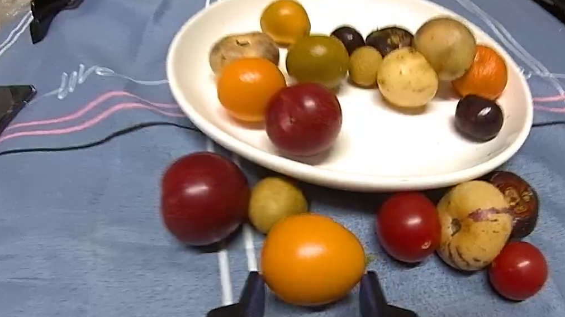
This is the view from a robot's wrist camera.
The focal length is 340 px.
1. Which object has the greater depth, the white plate or the orange-yellow fruit seen at (312,260)?
A. the white plate
B. the orange-yellow fruit
A
2. narrower than 7 centimetres, the orange-yellow fruit seen at (312,260)?
A. No
B. Yes
B
